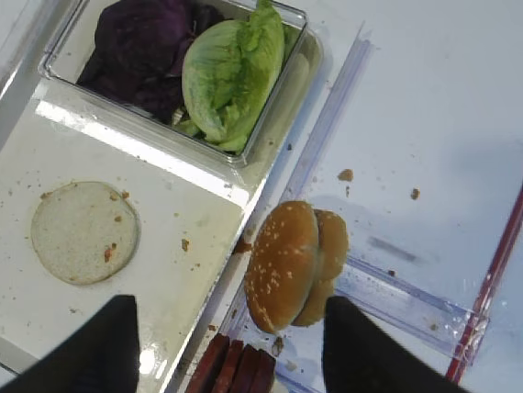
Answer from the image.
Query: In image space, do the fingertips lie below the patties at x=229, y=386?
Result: No
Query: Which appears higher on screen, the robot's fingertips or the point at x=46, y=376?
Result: The robot's fingertips
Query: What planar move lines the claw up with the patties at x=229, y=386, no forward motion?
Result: Left 0.0 centimeters, then down 15.3 centimeters
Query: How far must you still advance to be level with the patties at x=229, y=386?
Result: 14.2 centimeters
